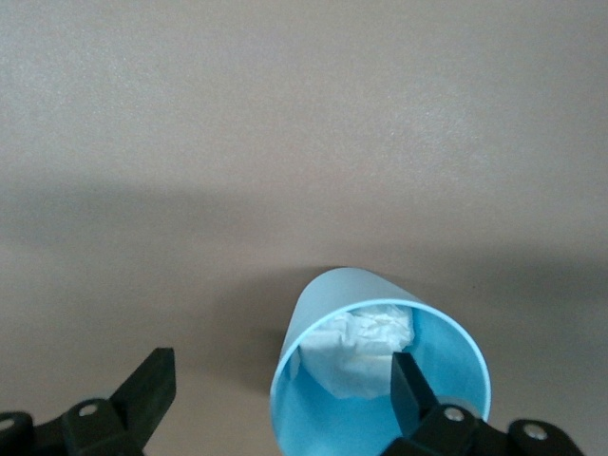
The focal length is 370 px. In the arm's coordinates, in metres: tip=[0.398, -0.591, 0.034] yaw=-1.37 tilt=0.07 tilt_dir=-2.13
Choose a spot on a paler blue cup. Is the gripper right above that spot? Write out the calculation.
Paler blue cup: at (315, 423)
Going straight down, the gripper lands at: (283, 371)
Error right in the picture ~ 0.013 m
Error up in the picture ~ -0.022 m
Picture right, in the arm's axes = (cos(yaw), sin(yaw)) = (cos(-1.37), sin(-1.37)) = (0.199, -0.980)
Picture up, in the arm's axes = (-sin(yaw), cos(yaw)) = (0.980, 0.199)
Move = error right * picture right + error up * picture up = 0.013 * (0.199, -0.980) + (-0.022) * (0.980, 0.199) = (-0.019, -0.017) m
Goal = tip + move = (0.398, -0.591) + (-0.019, -0.017) = (0.379, -0.608) m
Distance to move = sqrt((-0.019)**2 + (-0.017)**2) = 0.025 m
Lined up (within 0.02 m)? 0.025 >= 0.02, so no
